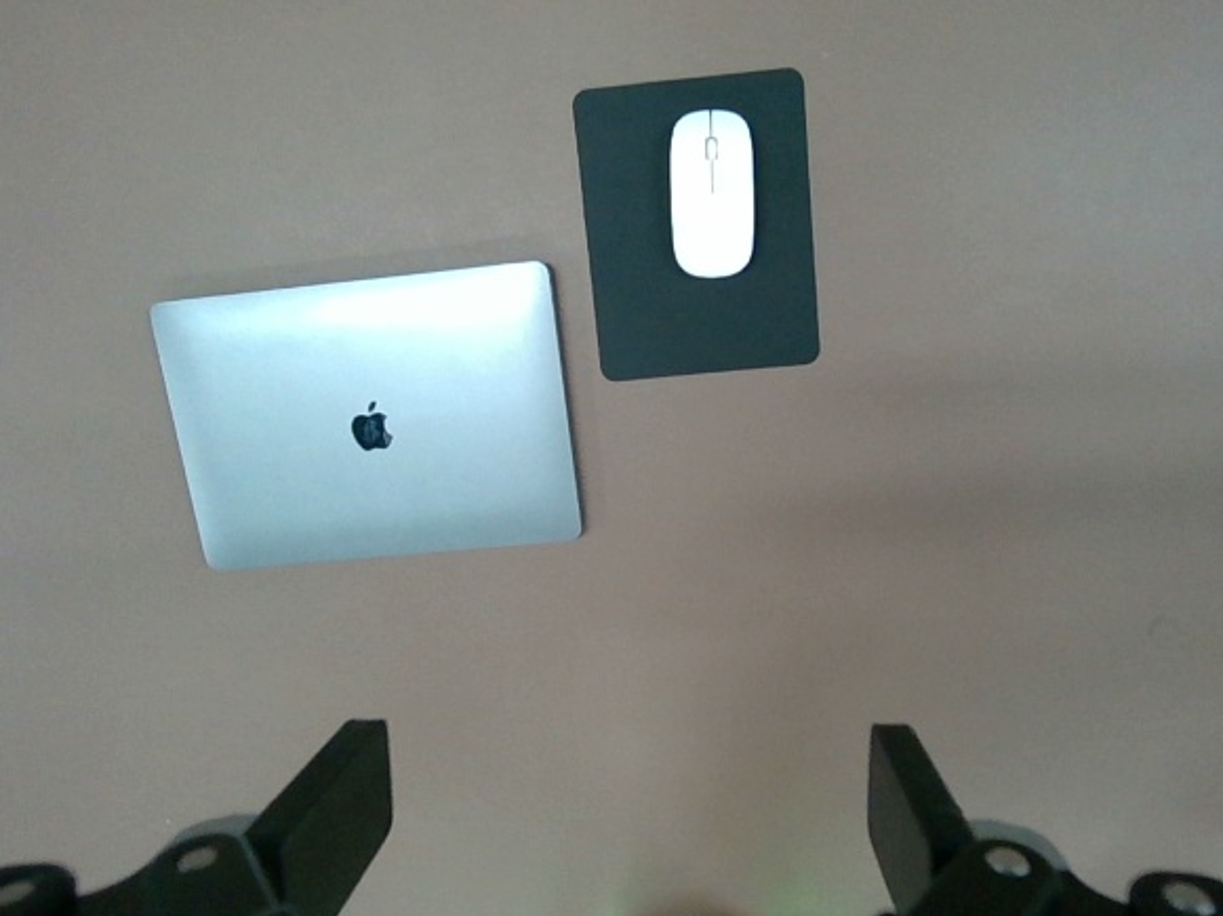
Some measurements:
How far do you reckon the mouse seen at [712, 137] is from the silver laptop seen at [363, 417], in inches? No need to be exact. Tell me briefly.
~13 inches

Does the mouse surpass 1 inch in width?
yes

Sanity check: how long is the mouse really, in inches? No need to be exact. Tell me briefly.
Roughly 4 inches.

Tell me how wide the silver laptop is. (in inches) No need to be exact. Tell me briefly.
About 8 inches.

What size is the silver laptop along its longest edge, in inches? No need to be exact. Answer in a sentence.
I'd guess 12 inches.

